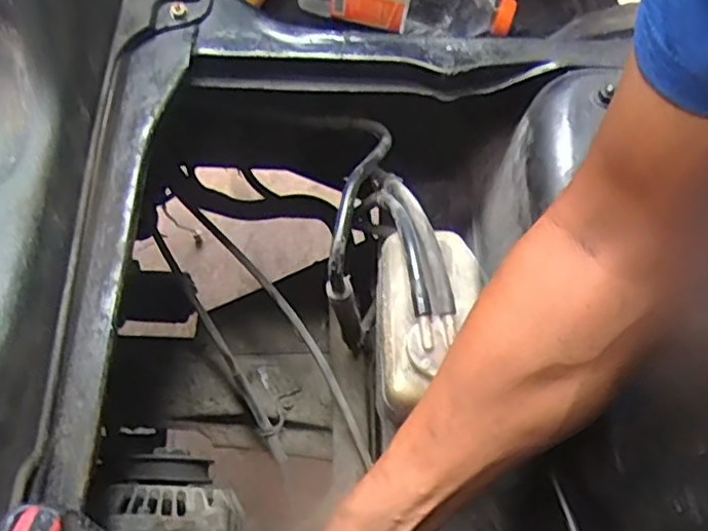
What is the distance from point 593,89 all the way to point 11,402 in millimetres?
415

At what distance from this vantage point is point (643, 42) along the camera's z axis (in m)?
0.297

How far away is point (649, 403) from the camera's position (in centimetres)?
44.3

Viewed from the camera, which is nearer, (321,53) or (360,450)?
(321,53)

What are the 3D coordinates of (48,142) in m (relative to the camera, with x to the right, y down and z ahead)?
(-0.171, -0.069, 0.360)

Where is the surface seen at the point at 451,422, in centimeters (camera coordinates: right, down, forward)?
(5.8, 9.4, 40.2)

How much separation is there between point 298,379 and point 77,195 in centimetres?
36.0

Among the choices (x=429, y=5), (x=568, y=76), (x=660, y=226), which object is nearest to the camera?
(x=660, y=226)

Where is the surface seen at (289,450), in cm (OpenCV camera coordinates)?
(-6.6, 18.7, 67.2)

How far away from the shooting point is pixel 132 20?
17.83 inches

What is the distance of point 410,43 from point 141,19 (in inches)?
7.66

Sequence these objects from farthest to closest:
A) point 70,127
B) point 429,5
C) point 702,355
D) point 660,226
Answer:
point 429,5 → point 702,355 → point 70,127 → point 660,226

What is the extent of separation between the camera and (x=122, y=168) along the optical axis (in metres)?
0.418

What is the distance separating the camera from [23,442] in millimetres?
322

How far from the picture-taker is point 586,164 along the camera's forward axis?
1.186 feet

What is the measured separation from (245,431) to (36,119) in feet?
1.377

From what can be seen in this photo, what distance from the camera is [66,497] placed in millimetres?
335

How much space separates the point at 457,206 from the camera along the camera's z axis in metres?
0.642

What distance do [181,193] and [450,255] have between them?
1.119 ft

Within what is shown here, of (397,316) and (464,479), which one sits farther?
(397,316)

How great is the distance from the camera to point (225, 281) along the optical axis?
4.244 ft

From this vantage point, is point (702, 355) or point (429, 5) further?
point (429, 5)

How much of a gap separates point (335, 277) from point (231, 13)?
0.212 m
